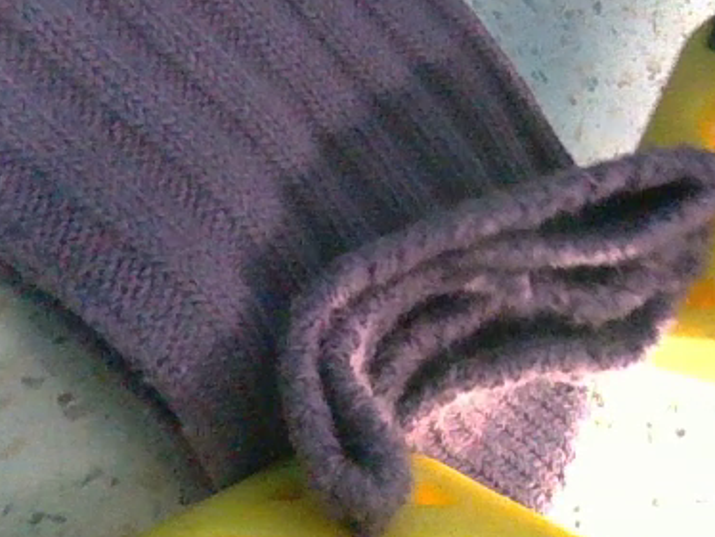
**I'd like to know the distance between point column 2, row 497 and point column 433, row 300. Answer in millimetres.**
About 52 millimetres, straight-line.

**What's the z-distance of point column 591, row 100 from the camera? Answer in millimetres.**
I'd say 151 millimetres.

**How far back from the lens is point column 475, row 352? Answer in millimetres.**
Maybe 93 millimetres.

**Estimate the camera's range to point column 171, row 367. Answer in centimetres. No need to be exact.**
Depth: 8 centimetres.

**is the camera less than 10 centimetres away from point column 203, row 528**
yes

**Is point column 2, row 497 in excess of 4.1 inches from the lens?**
no

